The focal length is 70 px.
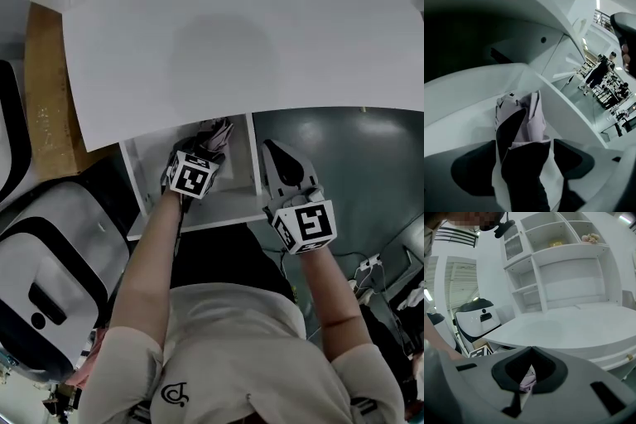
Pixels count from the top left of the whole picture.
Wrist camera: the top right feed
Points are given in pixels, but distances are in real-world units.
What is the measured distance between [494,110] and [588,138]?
0.22m

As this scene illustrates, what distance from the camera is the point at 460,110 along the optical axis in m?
0.12

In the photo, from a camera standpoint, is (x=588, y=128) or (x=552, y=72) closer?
(x=588, y=128)

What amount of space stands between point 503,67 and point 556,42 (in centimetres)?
13.3

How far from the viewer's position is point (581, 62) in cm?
35.4

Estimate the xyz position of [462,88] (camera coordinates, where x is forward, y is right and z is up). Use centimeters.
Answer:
(9.8, -11.7, 3.0)

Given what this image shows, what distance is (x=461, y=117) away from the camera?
115 mm

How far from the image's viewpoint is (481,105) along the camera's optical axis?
14.7 centimetres

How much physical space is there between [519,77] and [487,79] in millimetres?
85

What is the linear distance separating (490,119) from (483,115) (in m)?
0.02

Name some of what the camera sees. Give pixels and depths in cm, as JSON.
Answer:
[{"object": "open white drawer", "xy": [456, 110], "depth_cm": 11.3}]

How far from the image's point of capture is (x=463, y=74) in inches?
3.31

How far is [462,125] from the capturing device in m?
0.11

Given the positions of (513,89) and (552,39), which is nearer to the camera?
(552,39)

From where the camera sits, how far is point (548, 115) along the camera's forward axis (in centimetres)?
18.6

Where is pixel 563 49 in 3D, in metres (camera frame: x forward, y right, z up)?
(0.158, 0.088, 0.149)

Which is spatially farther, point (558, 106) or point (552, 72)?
point (552, 72)

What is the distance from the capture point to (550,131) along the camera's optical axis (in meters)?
0.18
